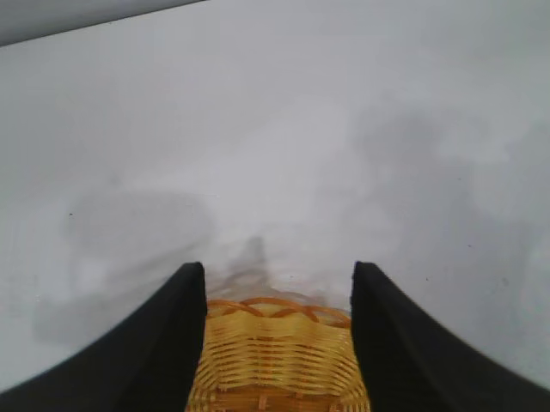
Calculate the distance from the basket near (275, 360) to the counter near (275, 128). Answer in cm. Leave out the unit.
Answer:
13.9
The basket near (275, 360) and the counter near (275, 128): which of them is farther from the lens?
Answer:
counter
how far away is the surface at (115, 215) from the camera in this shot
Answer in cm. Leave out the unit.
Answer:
25.4
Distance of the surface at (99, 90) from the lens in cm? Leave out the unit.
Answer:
29.3
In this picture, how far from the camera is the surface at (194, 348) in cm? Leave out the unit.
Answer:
10.9
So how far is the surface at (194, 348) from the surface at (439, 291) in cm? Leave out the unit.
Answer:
19.4
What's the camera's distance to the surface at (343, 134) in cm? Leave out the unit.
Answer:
28.5
